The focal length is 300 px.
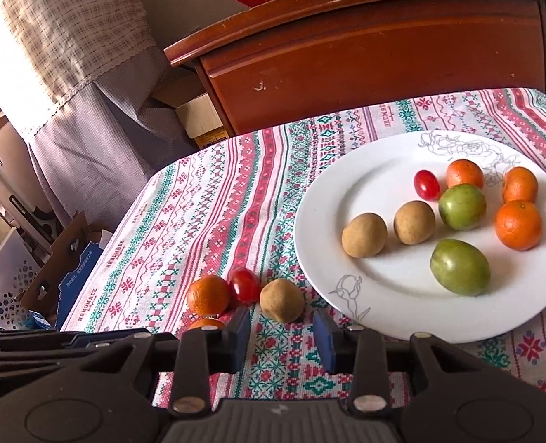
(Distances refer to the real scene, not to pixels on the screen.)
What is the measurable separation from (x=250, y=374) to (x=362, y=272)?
0.300 feet

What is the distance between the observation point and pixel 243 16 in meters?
0.284

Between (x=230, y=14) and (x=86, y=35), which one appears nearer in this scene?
(x=86, y=35)

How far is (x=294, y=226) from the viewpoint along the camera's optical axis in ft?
0.731

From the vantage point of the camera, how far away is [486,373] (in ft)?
0.182

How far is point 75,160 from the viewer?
51.6 centimetres

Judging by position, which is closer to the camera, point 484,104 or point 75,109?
point 484,104

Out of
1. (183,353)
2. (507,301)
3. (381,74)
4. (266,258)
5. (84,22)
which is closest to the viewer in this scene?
(183,353)

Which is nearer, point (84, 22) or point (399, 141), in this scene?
point (399, 141)

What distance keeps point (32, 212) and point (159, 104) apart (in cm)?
45.7

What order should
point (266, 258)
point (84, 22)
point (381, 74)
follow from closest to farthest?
1. point (266, 258)
2. point (381, 74)
3. point (84, 22)

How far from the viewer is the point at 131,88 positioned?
1.629ft

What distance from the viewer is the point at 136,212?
0.378 metres

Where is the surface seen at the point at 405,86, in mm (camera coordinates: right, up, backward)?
(154, 161, -314)

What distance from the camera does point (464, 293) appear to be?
0.449ft

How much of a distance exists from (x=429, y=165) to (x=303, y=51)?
194 millimetres

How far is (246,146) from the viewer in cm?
37.2

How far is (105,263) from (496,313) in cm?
36.7

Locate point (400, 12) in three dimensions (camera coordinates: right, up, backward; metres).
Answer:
(0.135, 0.228, -0.254)

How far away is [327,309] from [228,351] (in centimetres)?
10.0

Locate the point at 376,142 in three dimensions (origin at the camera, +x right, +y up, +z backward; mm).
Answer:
(96, 75, -271)

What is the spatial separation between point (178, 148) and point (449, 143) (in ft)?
1.630

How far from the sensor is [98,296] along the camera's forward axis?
278 millimetres
